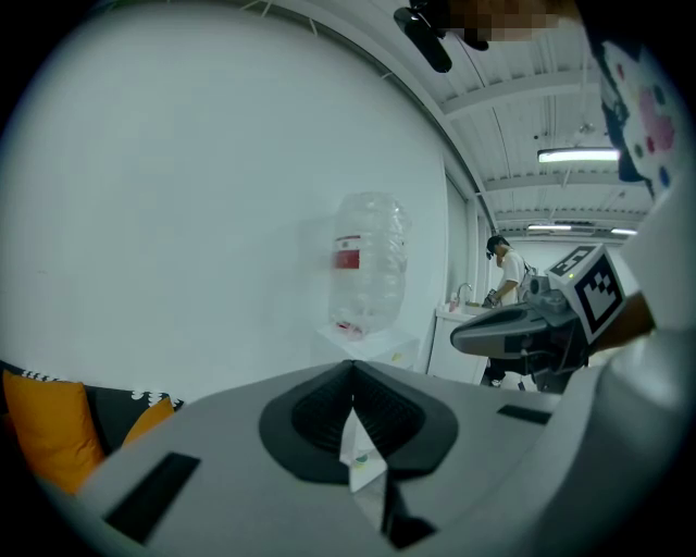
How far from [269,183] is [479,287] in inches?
138.71

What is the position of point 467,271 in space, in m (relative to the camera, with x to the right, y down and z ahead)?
(2.022, -0.147, 2.440)

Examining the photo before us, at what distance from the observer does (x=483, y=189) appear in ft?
7.022

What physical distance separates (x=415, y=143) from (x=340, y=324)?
4.842 ft

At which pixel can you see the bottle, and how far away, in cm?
[368, 268], 47.6 cm

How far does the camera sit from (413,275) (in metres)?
1.036

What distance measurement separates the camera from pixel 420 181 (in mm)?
1070

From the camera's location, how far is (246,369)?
0.468 metres

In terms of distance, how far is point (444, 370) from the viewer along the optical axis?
1200 mm

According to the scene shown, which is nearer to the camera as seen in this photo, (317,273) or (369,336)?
(369,336)

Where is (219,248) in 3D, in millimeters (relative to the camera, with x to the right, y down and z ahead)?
(-384, -94, 412)

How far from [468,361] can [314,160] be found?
5.390 feet

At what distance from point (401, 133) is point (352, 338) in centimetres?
137.6

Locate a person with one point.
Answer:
(507, 272)

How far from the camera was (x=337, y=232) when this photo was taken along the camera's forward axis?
52.8 centimetres

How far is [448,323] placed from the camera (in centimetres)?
121.2

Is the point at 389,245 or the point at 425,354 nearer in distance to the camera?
the point at 389,245

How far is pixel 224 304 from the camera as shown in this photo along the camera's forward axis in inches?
16.94

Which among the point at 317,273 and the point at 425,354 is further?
the point at 425,354
